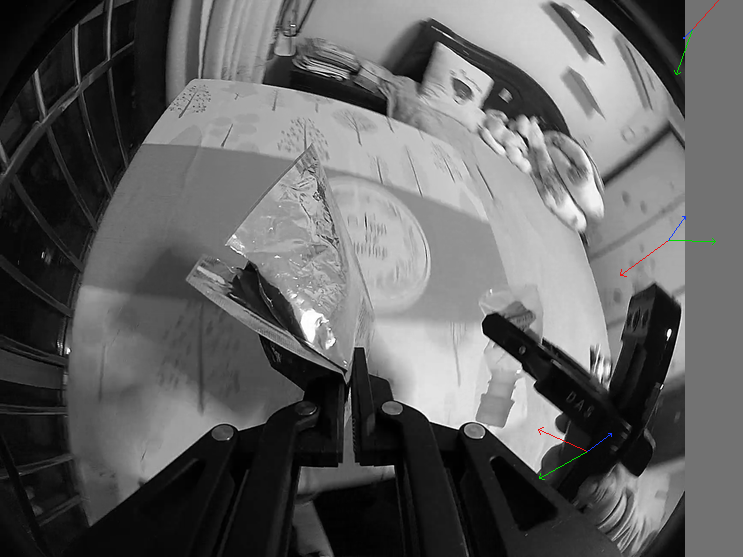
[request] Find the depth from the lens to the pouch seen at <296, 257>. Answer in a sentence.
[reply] The z-distance from the camera to the pouch seen at <296, 257> is 9.5 centimetres.
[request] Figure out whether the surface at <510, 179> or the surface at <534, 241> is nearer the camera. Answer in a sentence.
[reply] From the camera's viewpoint, the closer of the surface at <534, 241> and the surface at <510, 179> is the surface at <534, 241>.
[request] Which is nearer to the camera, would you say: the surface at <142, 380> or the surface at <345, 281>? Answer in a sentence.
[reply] Of the surface at <142, 380> and the surface at <345, 281>, the shallower in depth is the surface at <345, 281>.
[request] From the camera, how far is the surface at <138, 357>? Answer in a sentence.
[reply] Along the camera's viewing axis, the surface at <138, 357> is 18.3 centimetres out.
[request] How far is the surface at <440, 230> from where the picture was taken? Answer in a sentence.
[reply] The estimated depth of the surface at <440, 230> from the camera is 39.0 centimetres.
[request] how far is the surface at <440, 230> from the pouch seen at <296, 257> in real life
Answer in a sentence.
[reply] A string stretched from the pouch seen at <296, 257> to the surface at <440, 230> would measure 35.2 centimetres.
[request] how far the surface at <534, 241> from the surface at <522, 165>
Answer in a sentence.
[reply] The direct distance between the surface at <534, 241> and the surface at <522, 165> works out to 62.9 centimetres.
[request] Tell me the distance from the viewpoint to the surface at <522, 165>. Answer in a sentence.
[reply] From the lens, the surface at <522, 165> is about 112.5 centimetres away.
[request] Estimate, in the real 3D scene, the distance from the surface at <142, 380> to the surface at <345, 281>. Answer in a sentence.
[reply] The segment joining the surface at <142, 380> and the surface at <345, 281> has a length of 21.1 centimetres.
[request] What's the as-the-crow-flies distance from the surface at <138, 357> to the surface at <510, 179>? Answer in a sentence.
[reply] The distance separating the surface at <138, 357> and the surface at <510, 179> is roughly 141.2 centimetres.
